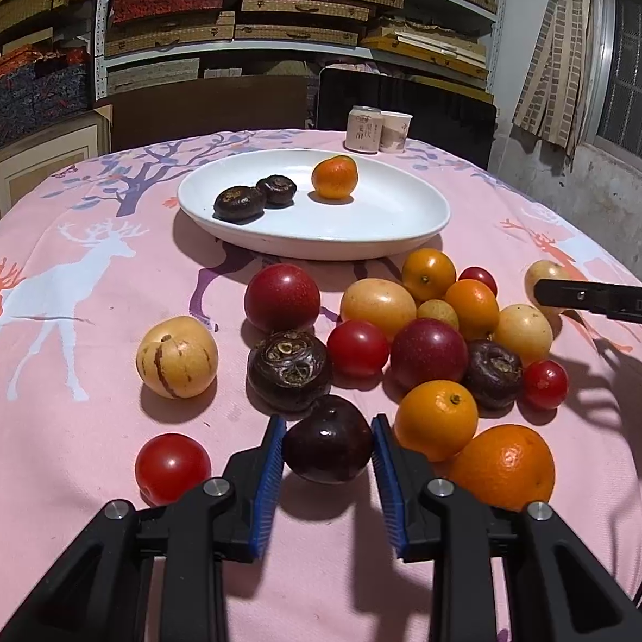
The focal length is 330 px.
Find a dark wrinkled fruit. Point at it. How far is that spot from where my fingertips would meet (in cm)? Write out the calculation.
Where the fingertips would meet: at (326, 429), depth ≈ 13.1 cm
Dark wrinkled fruit: at (291, 365), depth ≈ 14.6 cm
Ahead = object depth - fingertip depth = 14.6 - 13.1 = 1.5 cm
Right of the fingertips ≈ -1.5 cm
Down from the fingertips ≈ -2.5 cm
Distance = √(ahead² + right² + down²) = √(1.5² + (-1.5)² + (-2.5)²) = 3.3 cm
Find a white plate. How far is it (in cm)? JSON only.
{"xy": [393, 211], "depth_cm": 32.4}
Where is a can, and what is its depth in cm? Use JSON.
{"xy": [363, 120], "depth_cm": 50.4}
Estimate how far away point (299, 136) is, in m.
0.59
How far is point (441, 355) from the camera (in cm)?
14.6
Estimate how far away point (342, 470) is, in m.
0.10
